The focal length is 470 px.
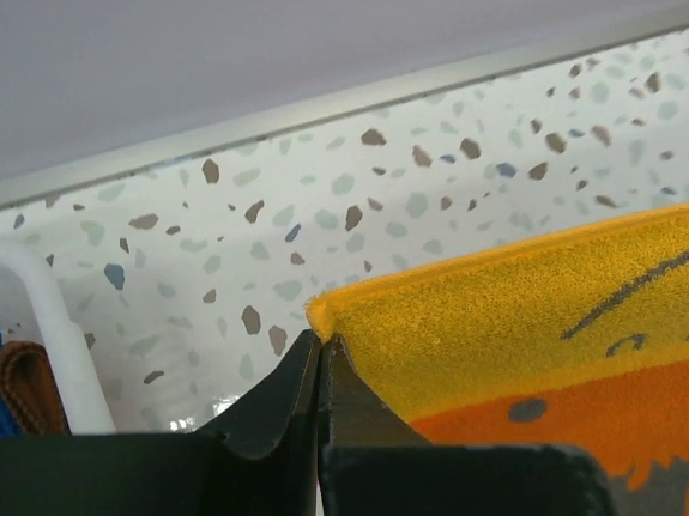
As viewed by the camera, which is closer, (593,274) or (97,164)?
(593,274)

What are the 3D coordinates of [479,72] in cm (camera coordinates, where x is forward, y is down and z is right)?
(39.4, -15.7, 11.4)

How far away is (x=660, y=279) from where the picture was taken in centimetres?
14.6

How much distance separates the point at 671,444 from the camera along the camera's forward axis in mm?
204

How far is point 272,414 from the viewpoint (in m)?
0.083

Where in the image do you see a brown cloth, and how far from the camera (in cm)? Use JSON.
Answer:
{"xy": [29, 388], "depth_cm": 23.9}

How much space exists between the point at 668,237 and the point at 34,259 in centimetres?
26.7

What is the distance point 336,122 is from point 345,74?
0.133ft

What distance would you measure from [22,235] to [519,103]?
39.8 centimetres

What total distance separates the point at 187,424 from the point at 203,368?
0.037m

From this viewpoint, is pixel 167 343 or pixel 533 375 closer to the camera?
pixel 533 375

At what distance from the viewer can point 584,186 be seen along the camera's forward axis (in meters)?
0.366

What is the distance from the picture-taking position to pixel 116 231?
1.122 ft

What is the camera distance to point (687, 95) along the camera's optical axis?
39.3 centimetres

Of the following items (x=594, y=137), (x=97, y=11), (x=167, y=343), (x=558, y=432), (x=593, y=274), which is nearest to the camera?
(x=593, y=274)

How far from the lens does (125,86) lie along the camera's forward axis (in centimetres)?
31.5

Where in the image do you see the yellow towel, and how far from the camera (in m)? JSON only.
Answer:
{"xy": [532, 297], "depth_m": 0.148}

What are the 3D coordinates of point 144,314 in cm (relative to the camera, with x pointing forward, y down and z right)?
(32.6, 3.9, -14.0)

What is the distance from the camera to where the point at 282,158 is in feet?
1.191
